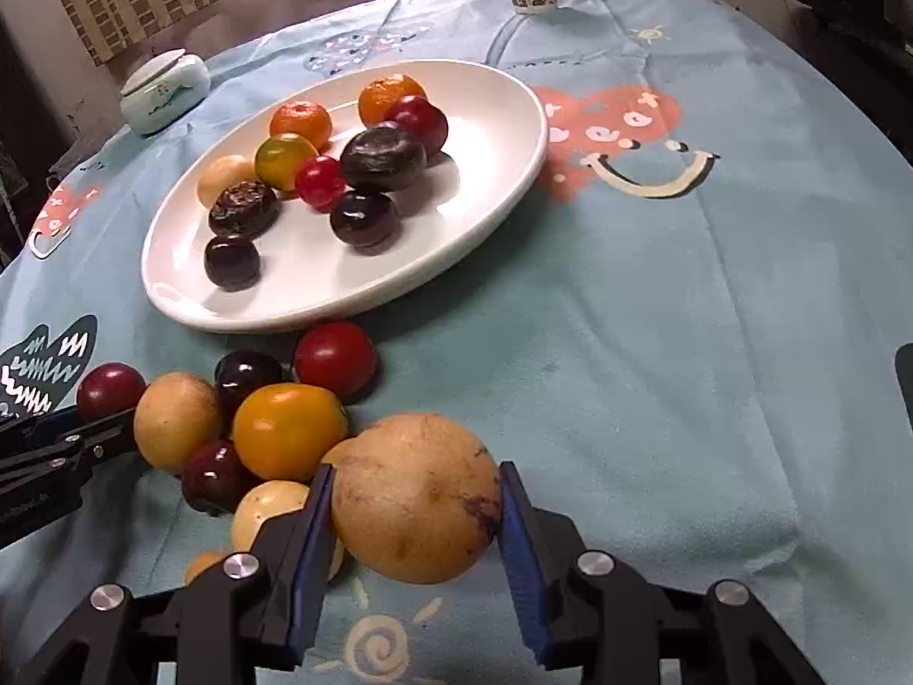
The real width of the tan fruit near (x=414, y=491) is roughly 0.038 m.
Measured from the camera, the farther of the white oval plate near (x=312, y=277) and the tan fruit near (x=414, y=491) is the white oval plate.
